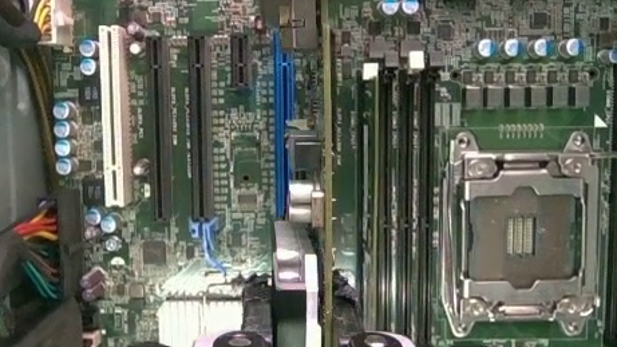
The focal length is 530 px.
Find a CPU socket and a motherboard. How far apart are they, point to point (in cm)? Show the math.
CPU socket: pixel (518, 228), depth ~ 25.8 cm
Motherboard: pixel (511, 74), depth ~ 25.3 cm
Offset across the image ~ 7.5 cm
Depth offset = 25.8 - 25.3 = 0.5 cm
Total distance = sqrt(offset across the image**2 + depth offset**2) = sqrt(7.5**2 + 0.5**2) = 7.5 cm
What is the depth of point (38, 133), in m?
0.260
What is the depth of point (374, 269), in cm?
26.2
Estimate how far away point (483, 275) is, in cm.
26.0
